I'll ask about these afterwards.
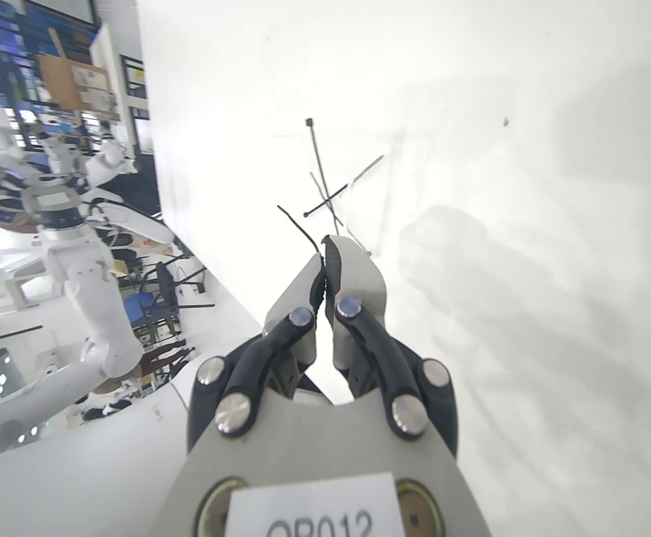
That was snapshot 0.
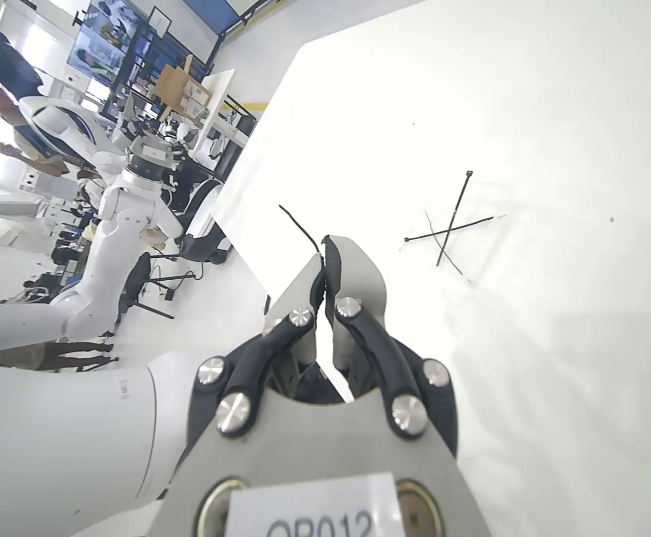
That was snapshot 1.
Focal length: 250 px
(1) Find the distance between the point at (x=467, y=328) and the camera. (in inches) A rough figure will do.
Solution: 9 in.
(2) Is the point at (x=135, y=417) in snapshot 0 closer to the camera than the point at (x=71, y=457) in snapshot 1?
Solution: Nope.
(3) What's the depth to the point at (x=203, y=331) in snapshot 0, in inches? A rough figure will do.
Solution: 135 in.
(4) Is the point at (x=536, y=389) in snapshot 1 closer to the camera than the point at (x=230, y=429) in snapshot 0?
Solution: Nope.
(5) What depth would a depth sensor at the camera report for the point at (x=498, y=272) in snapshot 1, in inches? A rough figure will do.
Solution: 9 in.
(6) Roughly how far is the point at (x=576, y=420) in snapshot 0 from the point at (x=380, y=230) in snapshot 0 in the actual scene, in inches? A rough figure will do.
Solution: 6 in.
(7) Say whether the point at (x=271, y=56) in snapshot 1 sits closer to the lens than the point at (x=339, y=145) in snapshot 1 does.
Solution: Nope.
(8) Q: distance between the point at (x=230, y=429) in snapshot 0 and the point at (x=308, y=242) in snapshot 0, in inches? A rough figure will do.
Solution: 8 in.
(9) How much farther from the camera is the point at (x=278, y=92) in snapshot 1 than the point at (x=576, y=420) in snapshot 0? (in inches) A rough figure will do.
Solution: 22 in.
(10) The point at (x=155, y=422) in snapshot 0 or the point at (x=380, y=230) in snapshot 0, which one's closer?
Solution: The point at (x=380, y=230) in snapshot 0.
